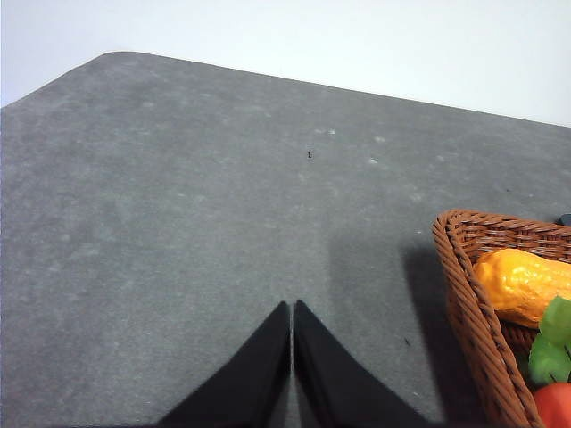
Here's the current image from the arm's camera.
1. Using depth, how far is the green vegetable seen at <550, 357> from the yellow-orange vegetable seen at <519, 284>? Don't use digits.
two inches
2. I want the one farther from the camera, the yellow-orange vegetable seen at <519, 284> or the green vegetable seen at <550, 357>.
the yellow-orange vegetable
